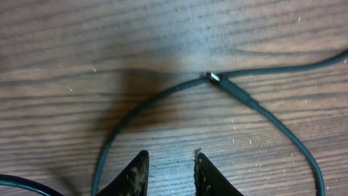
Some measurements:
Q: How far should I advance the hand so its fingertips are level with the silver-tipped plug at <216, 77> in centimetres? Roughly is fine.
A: 4
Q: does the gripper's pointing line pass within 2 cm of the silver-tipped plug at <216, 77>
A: No
